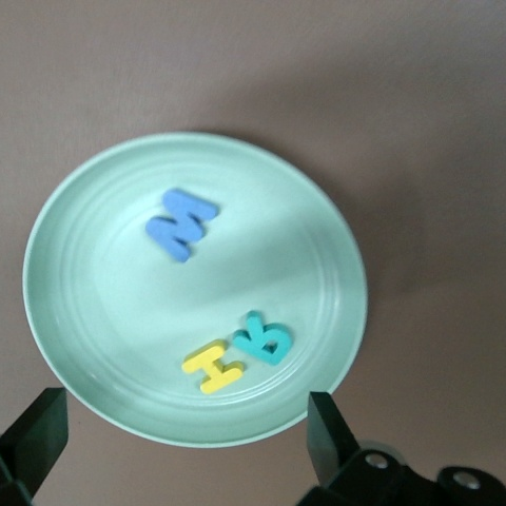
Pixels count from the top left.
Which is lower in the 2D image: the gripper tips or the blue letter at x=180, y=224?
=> the gripper tips
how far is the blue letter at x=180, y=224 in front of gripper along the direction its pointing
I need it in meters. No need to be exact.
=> approx. 0.08 m
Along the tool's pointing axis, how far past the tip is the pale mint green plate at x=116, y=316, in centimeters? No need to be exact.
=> approx. 11 cm
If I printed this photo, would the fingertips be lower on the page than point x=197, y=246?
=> yes
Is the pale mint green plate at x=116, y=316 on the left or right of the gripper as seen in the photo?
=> left
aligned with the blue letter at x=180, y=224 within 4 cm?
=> no
